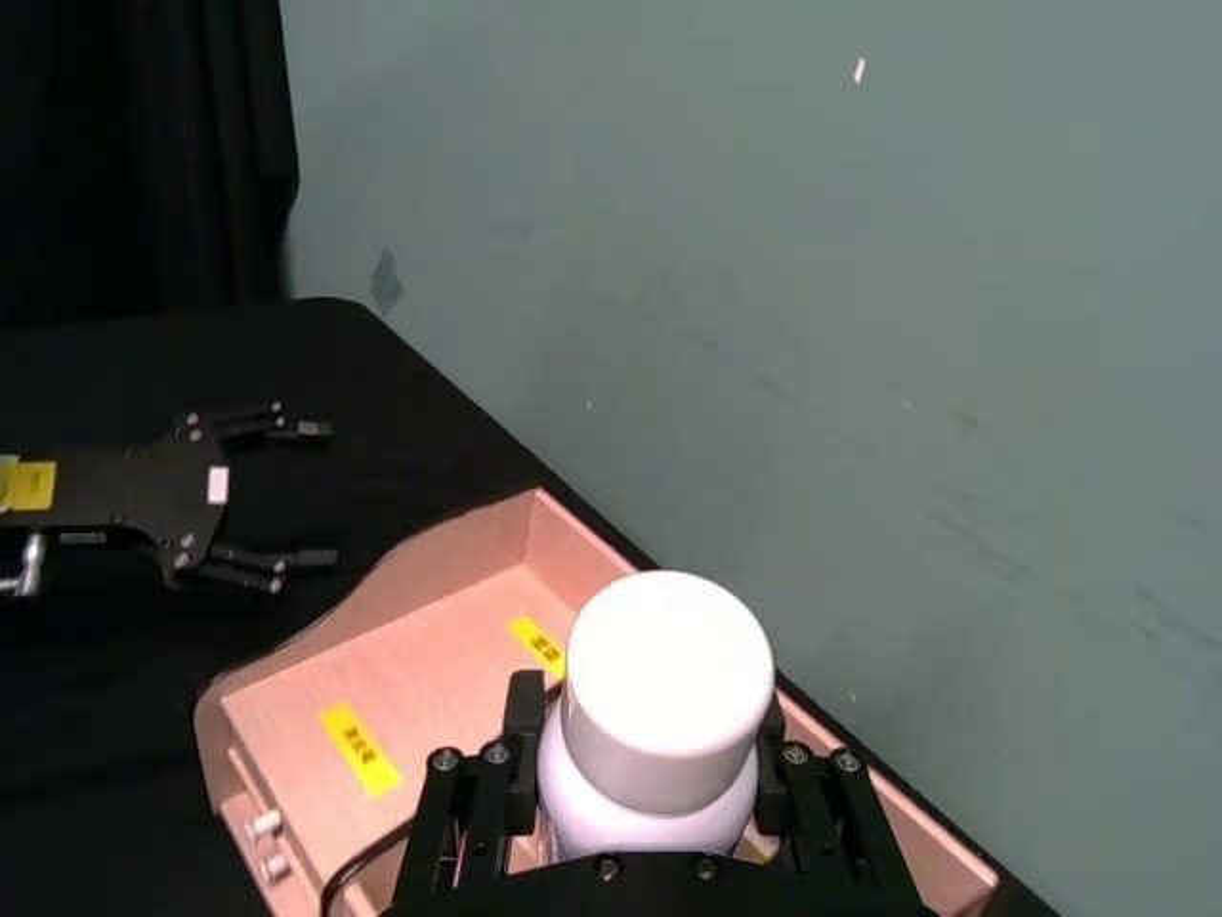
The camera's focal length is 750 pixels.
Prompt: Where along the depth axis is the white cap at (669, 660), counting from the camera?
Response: I'd say 4.7 in.

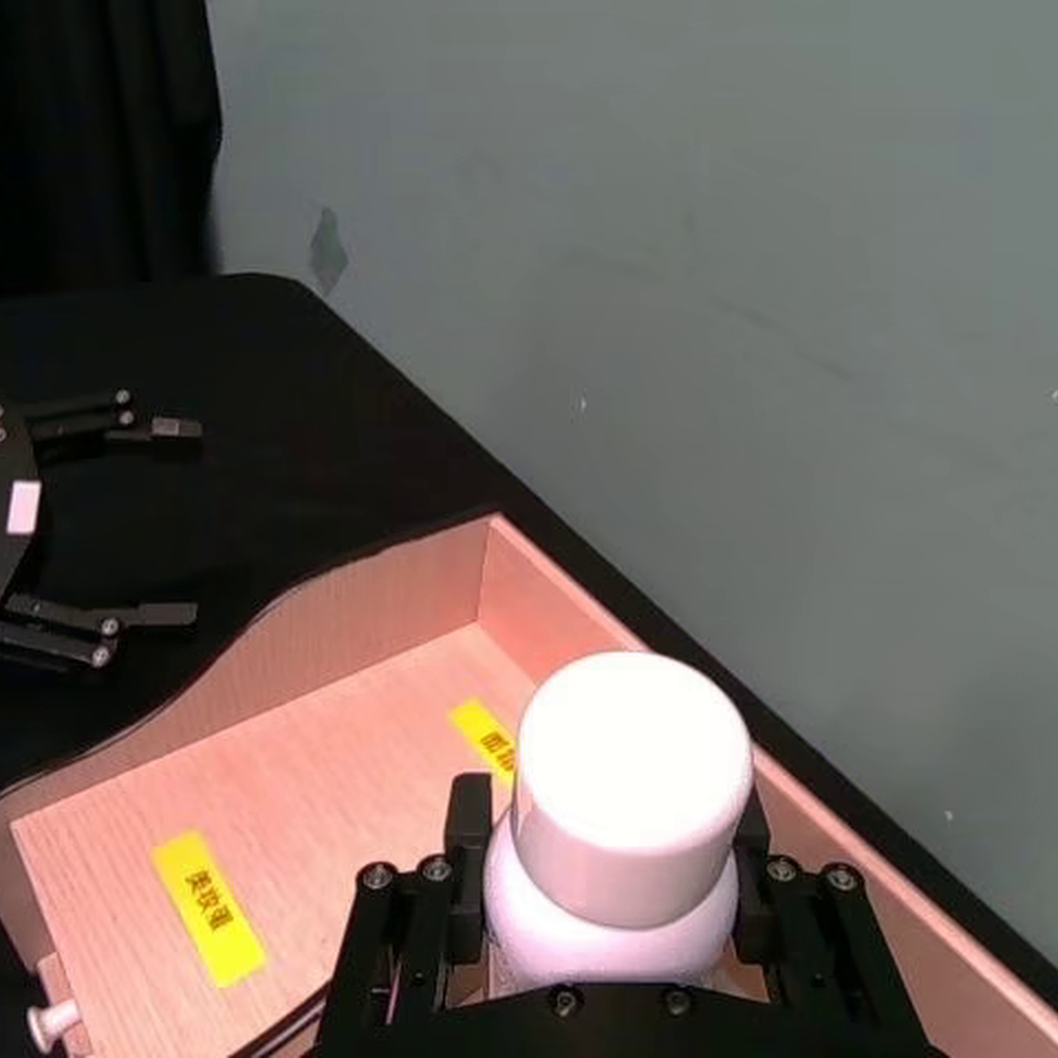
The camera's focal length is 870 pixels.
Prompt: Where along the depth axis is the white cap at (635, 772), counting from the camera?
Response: I'd say 4.6 in.

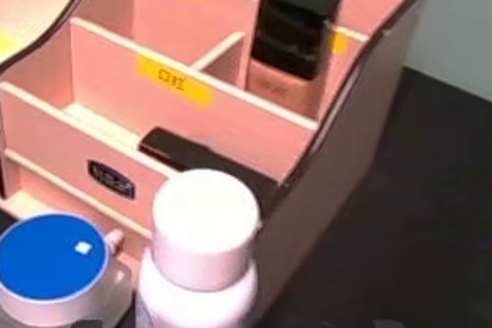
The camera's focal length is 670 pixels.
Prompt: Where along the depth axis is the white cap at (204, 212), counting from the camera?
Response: I'd say 8.6 in.

